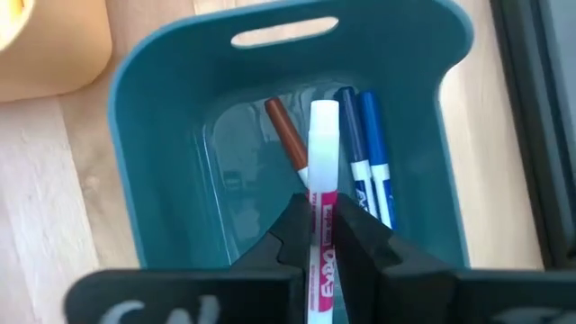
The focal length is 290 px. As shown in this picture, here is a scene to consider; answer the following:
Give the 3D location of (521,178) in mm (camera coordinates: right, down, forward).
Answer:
(151, 12, 186)

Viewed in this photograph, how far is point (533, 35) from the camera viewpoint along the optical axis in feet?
0.57

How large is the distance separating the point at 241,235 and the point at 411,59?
0.13 meters

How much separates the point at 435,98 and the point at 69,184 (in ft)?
0.67

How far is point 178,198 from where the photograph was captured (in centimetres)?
14.1

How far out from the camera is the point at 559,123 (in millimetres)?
175

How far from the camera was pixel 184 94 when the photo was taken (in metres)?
0.14

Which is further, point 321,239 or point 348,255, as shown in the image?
point 321,239

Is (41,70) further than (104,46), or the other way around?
(104,46)

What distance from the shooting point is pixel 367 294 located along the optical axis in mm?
64

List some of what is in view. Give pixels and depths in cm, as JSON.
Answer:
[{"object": "pink marker", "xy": [321, 171], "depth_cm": 9.6}, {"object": "teal bin", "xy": [162, 162], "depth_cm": 13.0}]

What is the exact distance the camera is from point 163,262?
114mm

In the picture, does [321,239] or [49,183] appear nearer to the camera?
[321,239]

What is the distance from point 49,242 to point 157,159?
10.6cm

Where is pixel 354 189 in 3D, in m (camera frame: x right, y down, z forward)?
(0.041, 0.018, 0.179)

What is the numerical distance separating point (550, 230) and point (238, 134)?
0.20 metres

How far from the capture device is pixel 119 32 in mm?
178

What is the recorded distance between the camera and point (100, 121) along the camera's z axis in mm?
176
